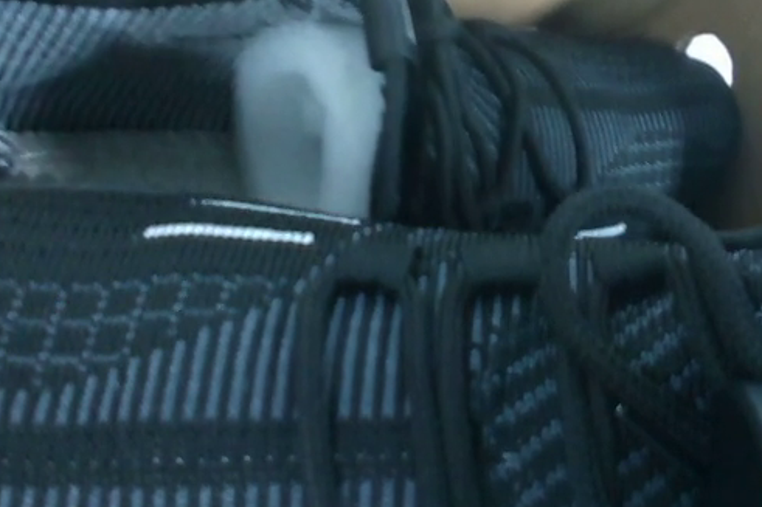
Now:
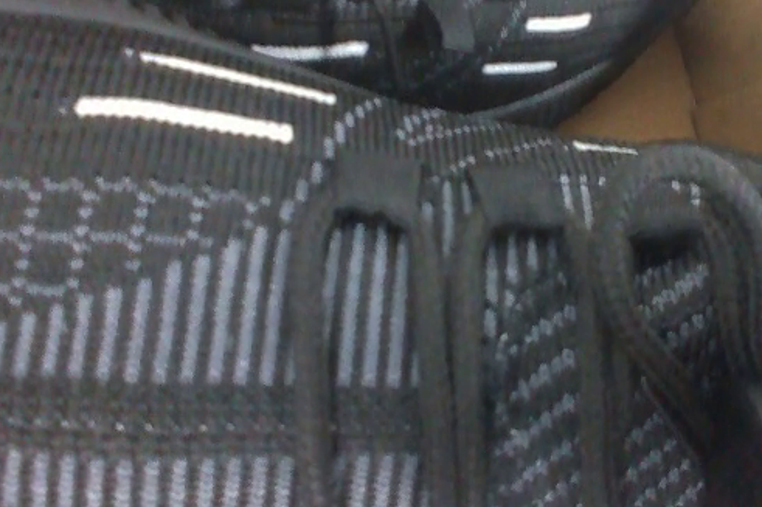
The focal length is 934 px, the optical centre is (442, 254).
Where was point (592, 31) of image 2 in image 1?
[627, 237]
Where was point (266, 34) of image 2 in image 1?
hidden
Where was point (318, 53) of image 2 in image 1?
hidden
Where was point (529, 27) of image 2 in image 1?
[579, 238]
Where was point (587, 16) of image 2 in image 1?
[623, 226]
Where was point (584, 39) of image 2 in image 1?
[621, 243]
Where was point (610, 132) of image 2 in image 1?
hidden
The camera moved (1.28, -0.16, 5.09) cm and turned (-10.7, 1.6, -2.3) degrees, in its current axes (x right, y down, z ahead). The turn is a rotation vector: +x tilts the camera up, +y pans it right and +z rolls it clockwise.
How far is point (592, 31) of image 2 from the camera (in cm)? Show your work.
Match in image 1: (627, 237)
Lens distortion: small
With the camera's turn undone = (627, 237) rotated by (10.7, -1.6, 2.3) degrees = (608, 68)
Parallax in y = 68 - 31 = 37 px
Pixels from centre = 68 - 254 = -186 px
Depth = (focal length * move down - pixels from centre * move ahead) / parallax = (934 * (-0.16) - (-186) * 5.09) / 37 = (-149.44 - (-946.74)) / 37 = 797.3 / 37 = 21.5 cm
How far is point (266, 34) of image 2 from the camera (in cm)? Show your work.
Match in image 1: hidden, so can't triangulate
Estimated depth ≈ 16.1 cm
